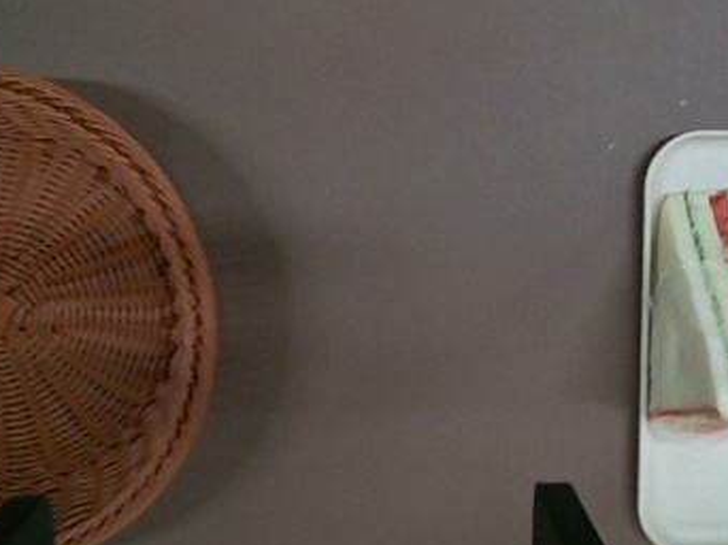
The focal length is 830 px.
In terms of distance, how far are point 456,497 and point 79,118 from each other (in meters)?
0.322

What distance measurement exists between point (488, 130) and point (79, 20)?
261 millimetres

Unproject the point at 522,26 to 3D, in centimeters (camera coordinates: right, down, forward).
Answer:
(9.7, -15.0, 48.8)

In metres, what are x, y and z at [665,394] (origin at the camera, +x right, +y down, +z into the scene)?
(0.182, 0.073, 0.493)

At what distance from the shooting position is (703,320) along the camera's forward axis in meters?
0.447

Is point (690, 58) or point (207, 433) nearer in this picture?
point (690, 58)

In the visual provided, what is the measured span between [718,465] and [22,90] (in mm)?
470

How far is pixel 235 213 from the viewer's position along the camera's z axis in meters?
0.518

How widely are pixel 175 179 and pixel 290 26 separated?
0.118m

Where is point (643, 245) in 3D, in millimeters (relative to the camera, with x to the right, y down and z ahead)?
(173, -17, 499)

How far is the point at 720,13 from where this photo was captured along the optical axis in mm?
476

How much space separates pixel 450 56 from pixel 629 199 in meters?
0.141

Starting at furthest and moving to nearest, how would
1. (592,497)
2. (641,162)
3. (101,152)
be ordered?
(592,497)
(641,162)
(101,152)

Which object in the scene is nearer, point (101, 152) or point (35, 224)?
point (101, 152)

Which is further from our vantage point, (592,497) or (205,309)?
(592,497)

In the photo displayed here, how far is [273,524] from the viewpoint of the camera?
0.545 metres

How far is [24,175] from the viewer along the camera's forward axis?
0.508m

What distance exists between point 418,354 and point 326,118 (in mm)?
158

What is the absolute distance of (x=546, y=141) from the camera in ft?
1.629

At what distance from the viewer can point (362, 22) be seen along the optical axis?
49.5 centimetres

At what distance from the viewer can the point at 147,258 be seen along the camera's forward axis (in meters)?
0.509

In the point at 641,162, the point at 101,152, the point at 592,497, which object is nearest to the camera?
the point at 101,152

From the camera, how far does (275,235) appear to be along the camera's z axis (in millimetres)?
518
